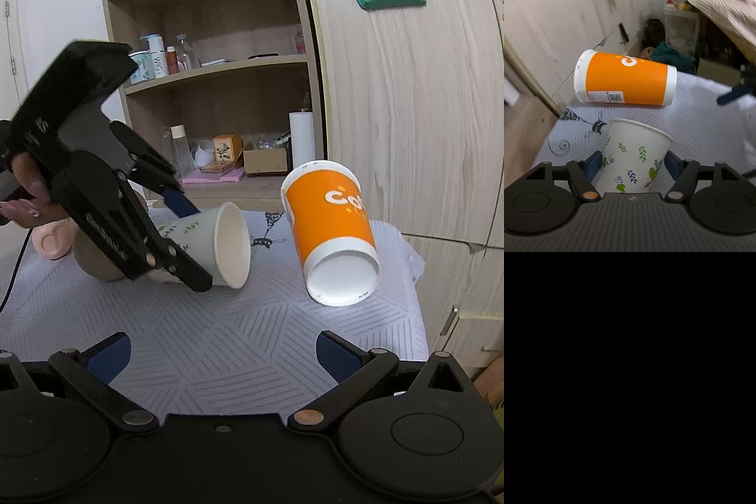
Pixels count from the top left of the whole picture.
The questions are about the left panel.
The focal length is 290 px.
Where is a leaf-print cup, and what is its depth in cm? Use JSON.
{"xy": [222, 244], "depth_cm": 23.0}
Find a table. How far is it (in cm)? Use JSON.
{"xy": [226, 341], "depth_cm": 20.9}
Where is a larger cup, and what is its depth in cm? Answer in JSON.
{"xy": [333, 233], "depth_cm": 20.2}
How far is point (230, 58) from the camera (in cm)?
71.7
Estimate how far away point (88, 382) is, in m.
0.07
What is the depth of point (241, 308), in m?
0.23
